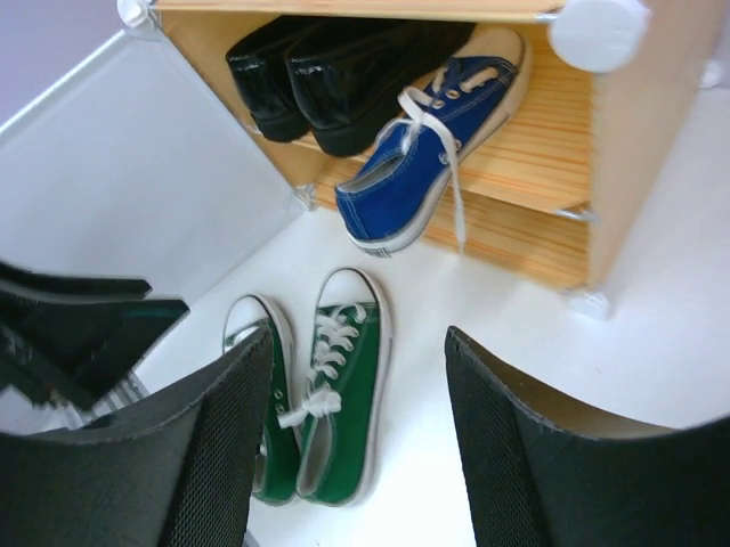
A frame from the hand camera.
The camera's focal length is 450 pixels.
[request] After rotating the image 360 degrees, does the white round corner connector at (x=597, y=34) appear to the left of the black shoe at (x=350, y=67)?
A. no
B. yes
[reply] A.
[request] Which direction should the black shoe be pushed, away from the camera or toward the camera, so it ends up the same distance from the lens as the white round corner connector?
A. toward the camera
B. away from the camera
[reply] A.
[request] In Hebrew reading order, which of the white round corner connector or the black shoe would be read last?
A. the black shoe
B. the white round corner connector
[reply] A.
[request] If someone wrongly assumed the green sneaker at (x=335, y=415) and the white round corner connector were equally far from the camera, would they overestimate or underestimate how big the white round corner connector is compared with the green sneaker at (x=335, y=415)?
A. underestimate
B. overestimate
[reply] B.
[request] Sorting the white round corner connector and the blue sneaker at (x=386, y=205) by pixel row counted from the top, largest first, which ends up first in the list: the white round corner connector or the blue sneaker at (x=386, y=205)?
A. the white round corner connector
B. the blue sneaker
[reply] B.
